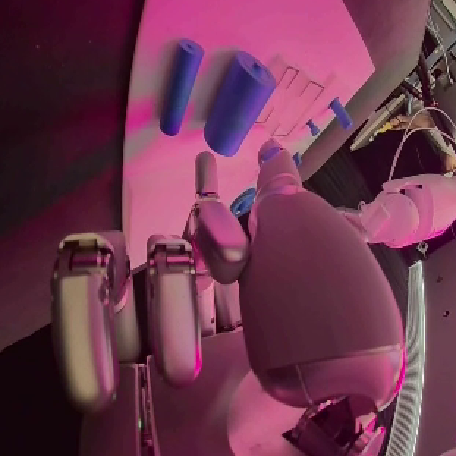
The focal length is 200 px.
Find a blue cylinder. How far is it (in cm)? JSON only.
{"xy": [248, 84], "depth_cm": 11.0}
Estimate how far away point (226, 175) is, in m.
0.27
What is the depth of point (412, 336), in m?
1.57
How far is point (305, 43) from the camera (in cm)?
14.3
